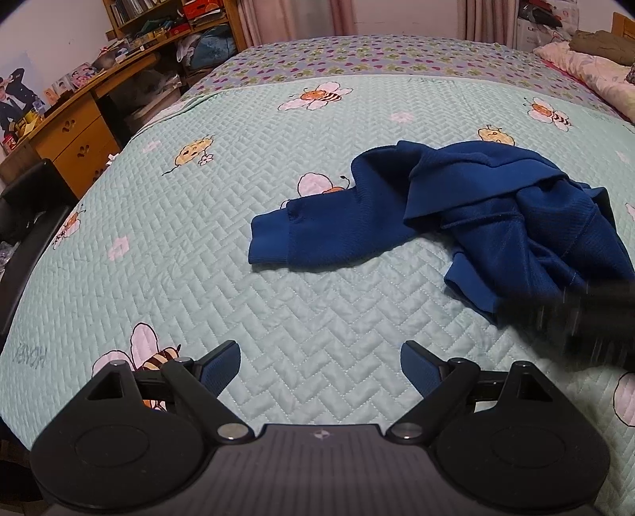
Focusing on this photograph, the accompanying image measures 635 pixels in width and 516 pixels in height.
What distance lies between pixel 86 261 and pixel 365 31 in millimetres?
2311

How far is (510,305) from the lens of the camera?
0.805 feet

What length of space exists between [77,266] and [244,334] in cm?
36.6

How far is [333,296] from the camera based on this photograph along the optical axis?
0.288 meters

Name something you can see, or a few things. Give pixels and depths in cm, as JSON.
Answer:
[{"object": "mint quilted bee-print bedspread", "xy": [238, 258], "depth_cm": 33.6}, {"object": "crumpled dark blue knit sweatshirt", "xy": [476, 206], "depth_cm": 27.3}]

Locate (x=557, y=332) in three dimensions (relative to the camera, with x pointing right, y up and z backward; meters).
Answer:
(0.225, -0.056, -0.212)

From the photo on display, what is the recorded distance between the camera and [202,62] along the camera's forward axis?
1583mm

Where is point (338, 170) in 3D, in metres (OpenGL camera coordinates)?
(0.025, 0.148, -0.409)

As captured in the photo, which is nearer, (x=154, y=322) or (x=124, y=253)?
(x=154, y=322)

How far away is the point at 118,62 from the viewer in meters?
1.135

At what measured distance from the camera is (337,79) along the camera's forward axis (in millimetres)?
659

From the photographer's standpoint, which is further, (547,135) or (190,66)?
(190,66)

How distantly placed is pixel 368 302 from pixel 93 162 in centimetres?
143.7

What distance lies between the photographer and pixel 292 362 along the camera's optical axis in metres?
0.255

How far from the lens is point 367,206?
323 millimetres

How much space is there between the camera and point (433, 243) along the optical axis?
308 millimetres

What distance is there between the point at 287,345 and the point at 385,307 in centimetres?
9.8
